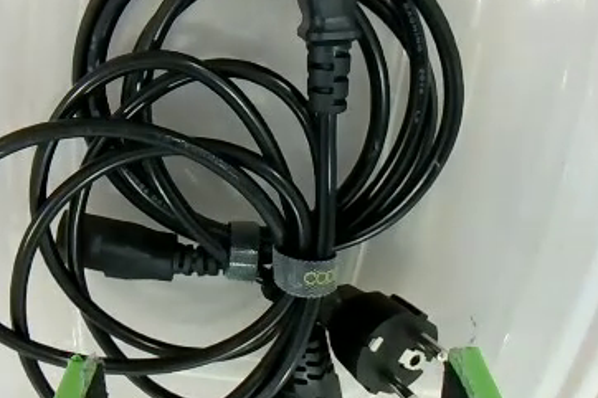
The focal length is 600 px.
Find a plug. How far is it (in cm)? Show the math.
Position in the image: (382, 337)
Opposite edges: (354, 376), (403, 299)
Apparent span = √((403 - 354)² + (376 - 299)²) = 91 px
Actual span ≈ 3.4 cm
Distance = focal length · actual span / apparent span = 600 · 3.4 / 91 = 22.4 cm
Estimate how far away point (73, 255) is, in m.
0.207
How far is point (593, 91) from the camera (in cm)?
22.9
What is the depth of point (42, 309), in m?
0.242
